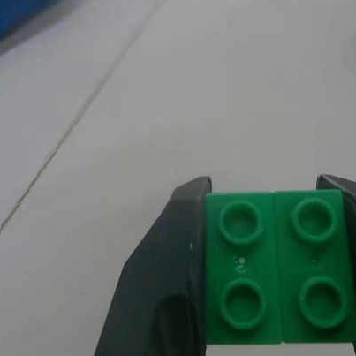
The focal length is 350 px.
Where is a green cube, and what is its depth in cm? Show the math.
Pixel: (281, 277)
Endpoints: (310, 191), (321, 342)
Size in pixels = sqrt((321 - 310)^2 + (342 - 191)^2) = 151 px
True size: about 3.1 cm
Depth = focal length * true size / size in pixels = 350 * 3.1 / 151 = 7.2 cm
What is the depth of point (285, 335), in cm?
7.0
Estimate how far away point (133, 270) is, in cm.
6.1
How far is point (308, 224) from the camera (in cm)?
7.7
